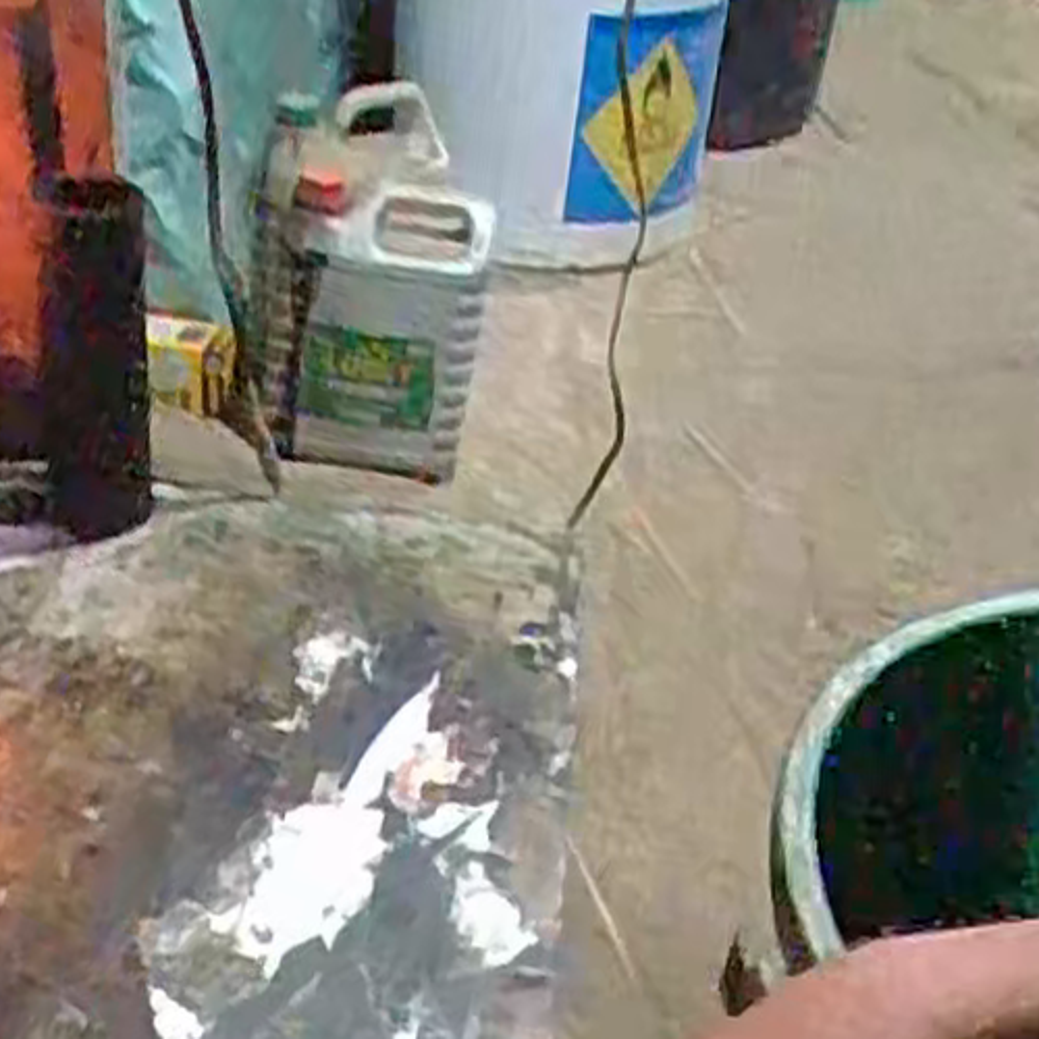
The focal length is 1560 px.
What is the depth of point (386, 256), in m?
1.220
